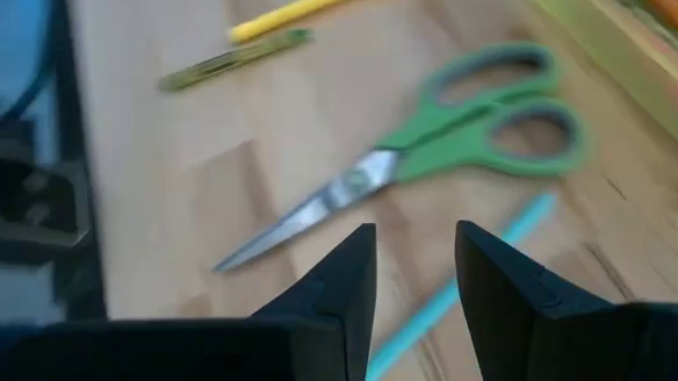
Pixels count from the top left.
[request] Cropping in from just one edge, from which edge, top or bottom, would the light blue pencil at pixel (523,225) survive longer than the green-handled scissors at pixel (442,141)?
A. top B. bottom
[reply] A
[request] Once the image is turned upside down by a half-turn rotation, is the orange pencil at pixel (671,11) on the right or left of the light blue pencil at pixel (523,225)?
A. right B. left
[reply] B
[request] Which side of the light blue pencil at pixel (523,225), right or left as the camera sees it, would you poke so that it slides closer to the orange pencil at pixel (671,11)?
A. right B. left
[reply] B
